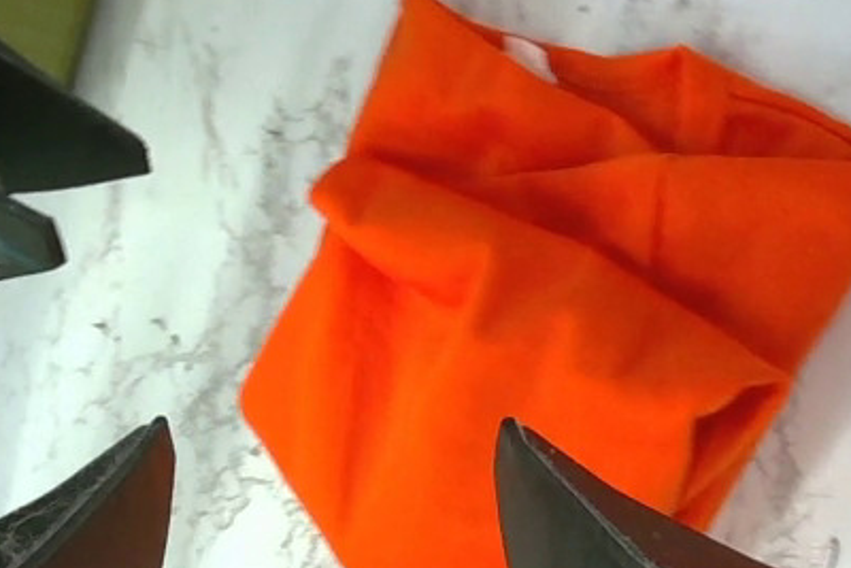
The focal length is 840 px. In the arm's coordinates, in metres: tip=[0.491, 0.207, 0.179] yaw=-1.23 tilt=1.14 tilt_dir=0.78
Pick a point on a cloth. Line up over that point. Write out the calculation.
Cloth: pixel (609, 254)
Going straight down, the gripper lands at: (609, 431)
Offset right in the image: about -0.014 m
Offset up in the image: about 0.056 m
Image right, in the arm's axes = (cos(yaw), sin(yaw)) = (cos(-1.23), sin(-1.23)) = (0.334, -0.942)
Image up, in the arm's axes = (-sin(yaw), cos(yaw)) = (0.942, 0.334)
Move = offset right * image right + offset up * image up = -0.014 * (0.334, -0.942) + 0.056 * (0.942, 0.334) = (0.048, 0.032) m
New position = tip + move = (0.491, 0.207) + (0.048, 0.032) = (0.539, 0.239) m
Length of the move = sqrt(0.048^2 + 0.032^2) = 0.058 m
Lined up before moving (within 0.02 m)? 0.058 >= 0.02, so no
